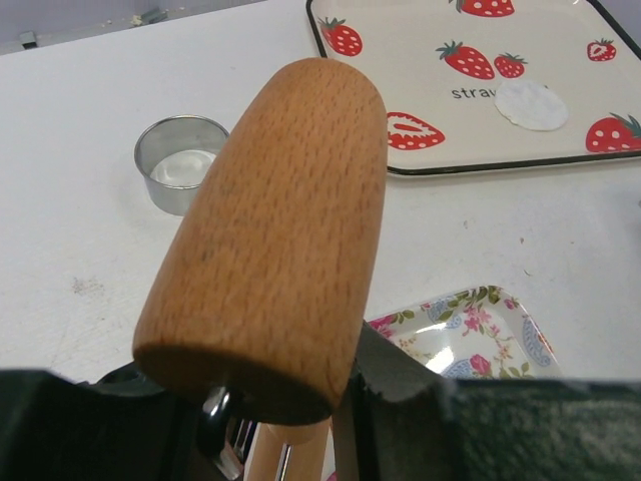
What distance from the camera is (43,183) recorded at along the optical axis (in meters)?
0.320

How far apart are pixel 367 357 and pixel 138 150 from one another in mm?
273

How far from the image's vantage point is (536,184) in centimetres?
37.8

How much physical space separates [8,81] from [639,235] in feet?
1.819

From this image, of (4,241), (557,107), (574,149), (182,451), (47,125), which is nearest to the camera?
(182,451)

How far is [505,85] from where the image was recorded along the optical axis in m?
0.439

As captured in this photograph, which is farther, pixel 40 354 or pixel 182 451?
pixel 40 354

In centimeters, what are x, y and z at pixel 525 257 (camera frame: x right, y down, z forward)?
(15.8, 1.3, 33.7)

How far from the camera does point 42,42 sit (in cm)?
42.2

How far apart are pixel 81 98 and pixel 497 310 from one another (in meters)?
0.379

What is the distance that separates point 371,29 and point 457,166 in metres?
0.203

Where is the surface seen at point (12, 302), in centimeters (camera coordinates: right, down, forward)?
(-19.9, 4.0, 27.1)

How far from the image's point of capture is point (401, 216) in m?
0.343

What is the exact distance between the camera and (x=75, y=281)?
0.930 feet

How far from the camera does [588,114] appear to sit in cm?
43.2

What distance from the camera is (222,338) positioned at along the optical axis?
6.3 cm
